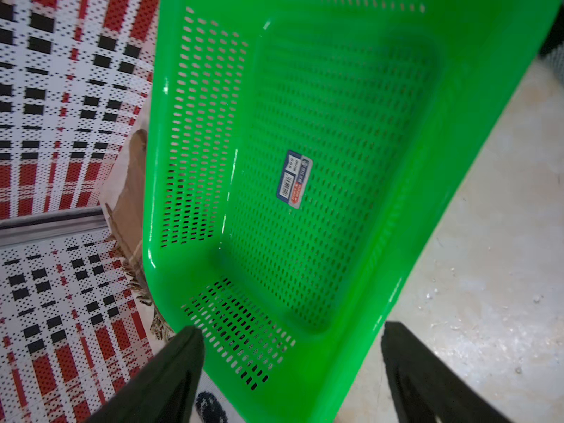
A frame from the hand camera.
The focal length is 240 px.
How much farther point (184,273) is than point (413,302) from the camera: 0.094 m.
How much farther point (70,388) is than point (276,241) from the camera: 0.234 m.
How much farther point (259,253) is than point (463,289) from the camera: 0.123 m.
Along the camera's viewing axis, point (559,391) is 0.168 m out.
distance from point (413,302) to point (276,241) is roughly 0.156 m
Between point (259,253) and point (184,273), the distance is 0.099 m.
